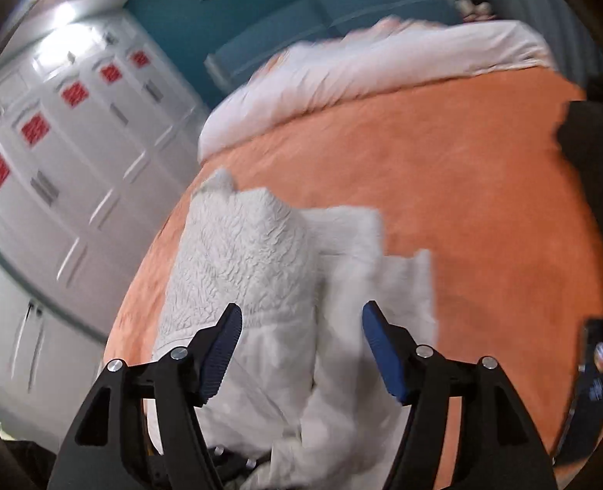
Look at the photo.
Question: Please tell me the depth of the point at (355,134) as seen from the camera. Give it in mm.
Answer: From where the picture was taken, the point at (355,134) is about 549 millimeters away.

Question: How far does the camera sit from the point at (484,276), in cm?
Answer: The estimated depth of the point at (484,276) from the camera is 20.8 centimeters.

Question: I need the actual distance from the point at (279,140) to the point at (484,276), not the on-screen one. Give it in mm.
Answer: The distance separating the point at (279,140) and the point at (484,276) is roughly 771 millimeters.

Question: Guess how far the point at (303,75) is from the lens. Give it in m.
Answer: Relative to the camera, the point at (303,75) sits at a depth of 0.728 meters.

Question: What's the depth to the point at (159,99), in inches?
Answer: The distance from the camera to the point at (159,99) is 57.9 inches.

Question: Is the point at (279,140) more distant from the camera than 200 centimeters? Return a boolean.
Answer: False

